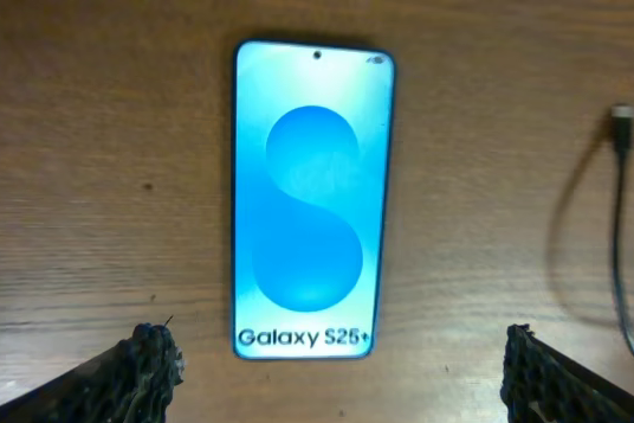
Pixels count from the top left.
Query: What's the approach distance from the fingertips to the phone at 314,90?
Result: 11.7 centimetres.
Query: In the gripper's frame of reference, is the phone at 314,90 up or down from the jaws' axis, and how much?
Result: 4.5 centimetres up.
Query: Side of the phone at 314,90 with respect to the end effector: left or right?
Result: Left.
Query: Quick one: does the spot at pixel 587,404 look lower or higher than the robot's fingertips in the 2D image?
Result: Lower.
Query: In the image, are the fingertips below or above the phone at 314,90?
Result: Below.
